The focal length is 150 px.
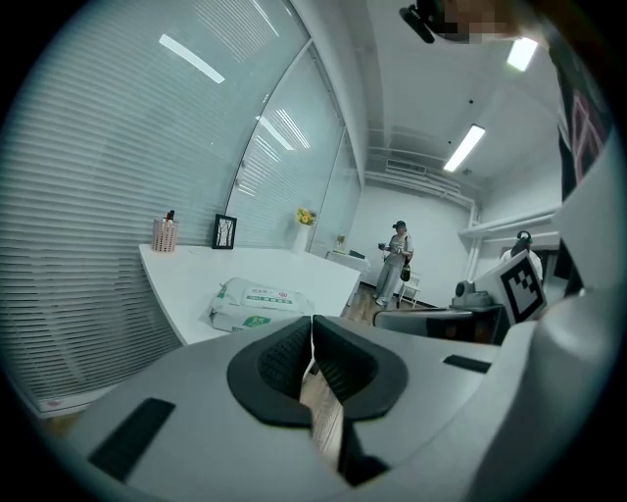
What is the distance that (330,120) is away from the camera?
45.42 inches

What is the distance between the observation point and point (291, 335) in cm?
7.6

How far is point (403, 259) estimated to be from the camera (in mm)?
2456

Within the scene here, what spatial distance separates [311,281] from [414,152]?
3.456 meters

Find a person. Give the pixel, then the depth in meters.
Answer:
(396, 260), 2.505 meters

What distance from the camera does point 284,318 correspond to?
215 mm

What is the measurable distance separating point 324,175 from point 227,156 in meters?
1.071

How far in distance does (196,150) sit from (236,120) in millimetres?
230

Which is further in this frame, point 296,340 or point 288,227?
point 288,227

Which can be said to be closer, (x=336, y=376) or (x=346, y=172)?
(x=336, y=376)

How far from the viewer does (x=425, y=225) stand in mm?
2982

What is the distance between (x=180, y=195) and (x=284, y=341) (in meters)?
0.614

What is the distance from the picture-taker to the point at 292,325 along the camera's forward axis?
3.40 inches

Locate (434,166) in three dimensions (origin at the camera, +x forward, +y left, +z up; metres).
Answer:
(2.528, -2.786, 1.851)

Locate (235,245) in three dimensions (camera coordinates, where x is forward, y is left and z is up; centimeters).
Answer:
(71.4, 39.8, 0.9)

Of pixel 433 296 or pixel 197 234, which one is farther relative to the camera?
pixel 433 296

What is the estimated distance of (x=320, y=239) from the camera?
181.8 centimetres

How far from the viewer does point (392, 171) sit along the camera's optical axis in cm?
287.0
